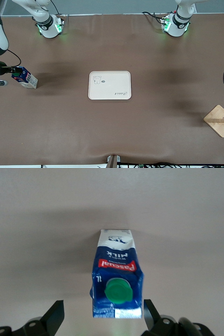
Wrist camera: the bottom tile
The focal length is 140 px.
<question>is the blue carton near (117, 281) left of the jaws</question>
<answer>no</answer>
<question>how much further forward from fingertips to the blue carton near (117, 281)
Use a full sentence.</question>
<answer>The approach-axis offset between the TCP and the blue carton near (117, 281) is 1.2 cm.</answer>
